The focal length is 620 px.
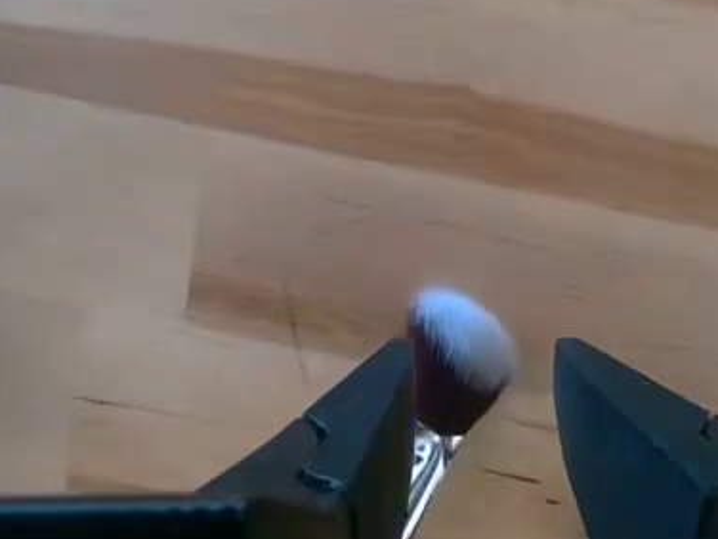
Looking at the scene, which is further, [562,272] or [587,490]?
[562,272]

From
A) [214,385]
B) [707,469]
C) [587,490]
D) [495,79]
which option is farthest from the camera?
[214,385]

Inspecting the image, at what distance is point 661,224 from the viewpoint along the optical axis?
0.385ft

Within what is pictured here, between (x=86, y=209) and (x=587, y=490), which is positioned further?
(x=86, y=209)

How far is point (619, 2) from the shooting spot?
0.111 metres

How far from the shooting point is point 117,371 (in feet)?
0.461

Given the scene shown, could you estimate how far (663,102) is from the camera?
113 millimetres

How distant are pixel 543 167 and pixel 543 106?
1.2 centimetres

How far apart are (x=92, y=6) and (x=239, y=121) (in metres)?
0.035

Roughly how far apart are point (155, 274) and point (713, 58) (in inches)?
4.68

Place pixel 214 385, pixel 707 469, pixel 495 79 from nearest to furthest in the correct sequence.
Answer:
1. pixel 707 469
2. pixel 495 79
3. pixel 214 385

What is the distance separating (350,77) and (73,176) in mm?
60

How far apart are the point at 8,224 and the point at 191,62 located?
0.170ft

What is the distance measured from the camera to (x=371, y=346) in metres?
0.131

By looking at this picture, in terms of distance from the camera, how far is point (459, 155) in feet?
0.396

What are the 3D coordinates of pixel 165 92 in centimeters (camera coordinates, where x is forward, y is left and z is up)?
(12.7, 3.8, 3.5)

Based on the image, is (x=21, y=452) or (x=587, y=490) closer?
(x=587, y=490)

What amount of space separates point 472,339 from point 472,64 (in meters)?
0.055

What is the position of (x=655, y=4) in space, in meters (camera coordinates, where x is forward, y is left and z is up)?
(0.110, -0.056, 0.050)

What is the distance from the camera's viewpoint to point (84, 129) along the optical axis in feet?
0.430

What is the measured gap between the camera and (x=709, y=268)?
11.7 centimetres

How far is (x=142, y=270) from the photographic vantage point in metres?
0.135

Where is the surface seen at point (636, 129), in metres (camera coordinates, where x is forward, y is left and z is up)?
(0.114, -0.054, 0.027)
